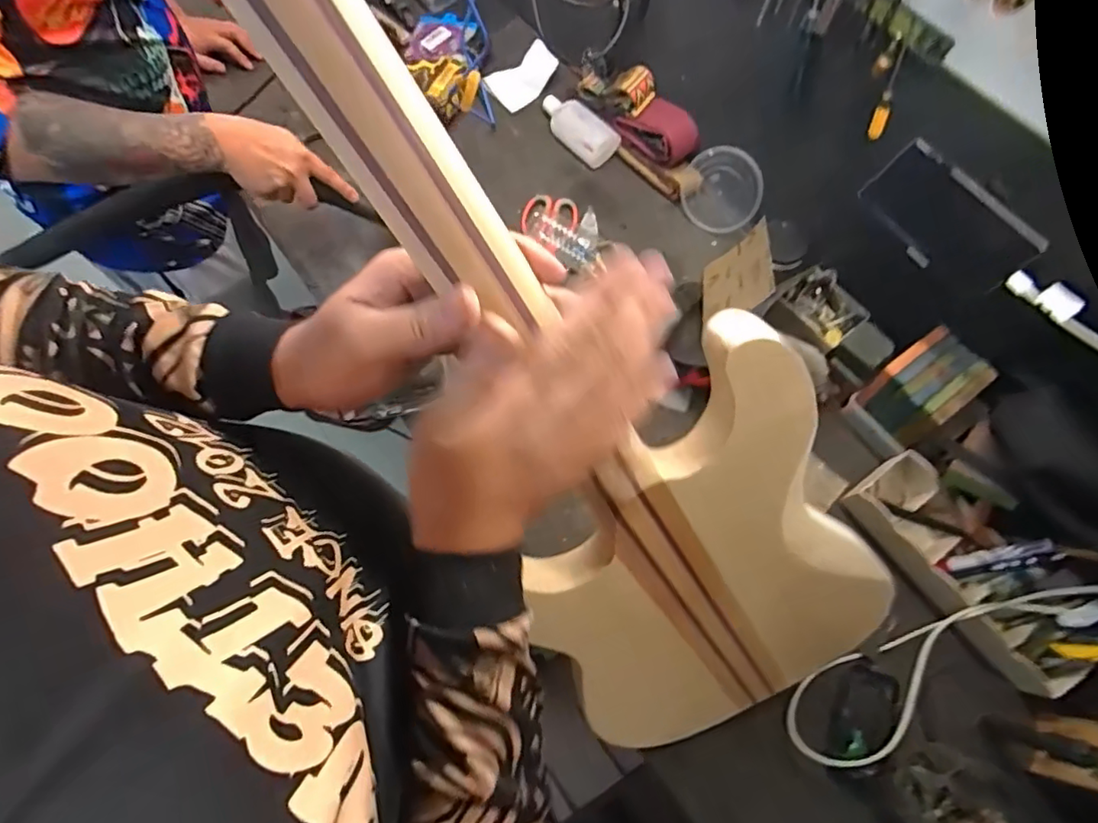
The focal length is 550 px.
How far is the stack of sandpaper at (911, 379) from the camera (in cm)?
67.9
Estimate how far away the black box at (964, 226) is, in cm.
57.3
